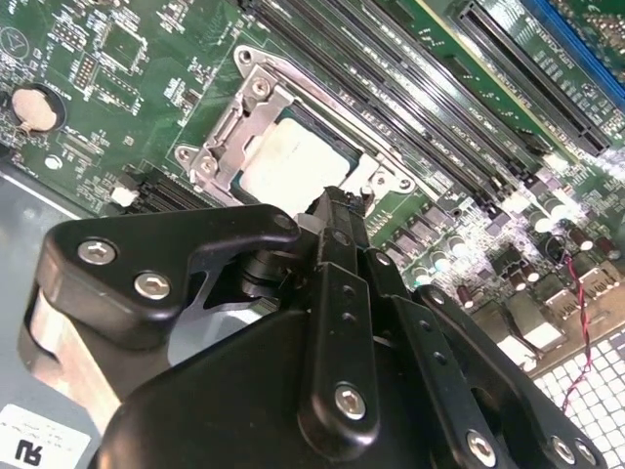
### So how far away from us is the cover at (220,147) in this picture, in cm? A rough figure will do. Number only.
18

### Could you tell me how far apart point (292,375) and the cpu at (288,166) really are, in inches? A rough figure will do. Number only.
5

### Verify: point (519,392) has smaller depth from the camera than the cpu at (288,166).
yes

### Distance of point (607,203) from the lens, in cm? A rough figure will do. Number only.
19

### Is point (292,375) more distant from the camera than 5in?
no

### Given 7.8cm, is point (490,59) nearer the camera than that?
no

